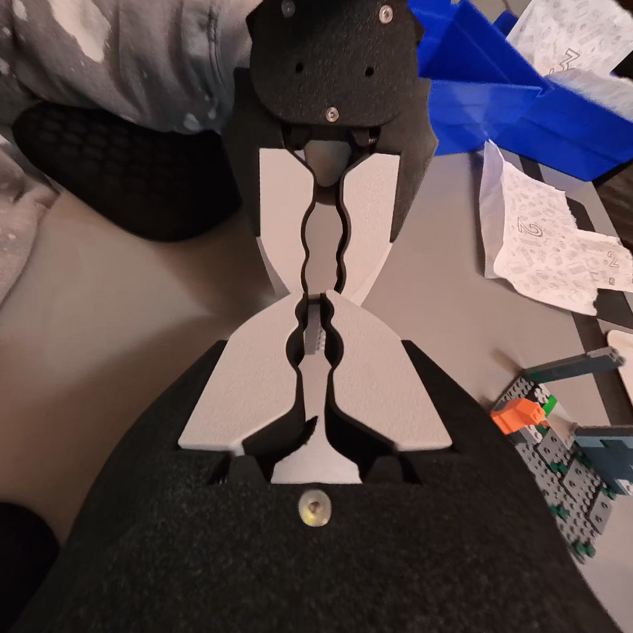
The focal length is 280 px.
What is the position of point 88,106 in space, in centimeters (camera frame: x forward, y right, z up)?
(22.1, -18.5, 17.0)

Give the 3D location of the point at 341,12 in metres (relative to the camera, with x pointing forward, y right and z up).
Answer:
(0.112, 0.010, 0.125)

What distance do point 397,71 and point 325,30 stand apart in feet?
0.112

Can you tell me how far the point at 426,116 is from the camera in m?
0.126

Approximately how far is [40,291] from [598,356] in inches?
16.70

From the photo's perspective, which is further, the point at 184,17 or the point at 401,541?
the point at 184,17

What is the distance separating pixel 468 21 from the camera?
1.389 feet

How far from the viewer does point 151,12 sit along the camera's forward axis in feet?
0.567

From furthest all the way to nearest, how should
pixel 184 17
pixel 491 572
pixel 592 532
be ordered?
1. pixel 592 532
2. pixel 184 17
3. pixel 491 572

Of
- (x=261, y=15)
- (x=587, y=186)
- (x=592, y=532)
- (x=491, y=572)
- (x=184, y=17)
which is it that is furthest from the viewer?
(x=587, y=186)

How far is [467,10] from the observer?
0.420m

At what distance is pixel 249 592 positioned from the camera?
41 mm

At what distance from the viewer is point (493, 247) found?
1.102ft

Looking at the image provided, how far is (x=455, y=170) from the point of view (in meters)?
0.411

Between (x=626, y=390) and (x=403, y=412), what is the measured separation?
442 millimetres

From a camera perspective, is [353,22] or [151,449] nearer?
[151,449]

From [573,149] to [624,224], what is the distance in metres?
2.814

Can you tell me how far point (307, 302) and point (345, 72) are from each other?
0.331 ft

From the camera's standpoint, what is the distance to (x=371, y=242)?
140 mm

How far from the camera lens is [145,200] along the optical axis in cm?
21.1

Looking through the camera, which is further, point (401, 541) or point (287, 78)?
point (287, 78)

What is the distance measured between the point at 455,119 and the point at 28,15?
0.400 meters

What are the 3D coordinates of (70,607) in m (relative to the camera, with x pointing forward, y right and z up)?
(0.039, -0.035, -0.041)
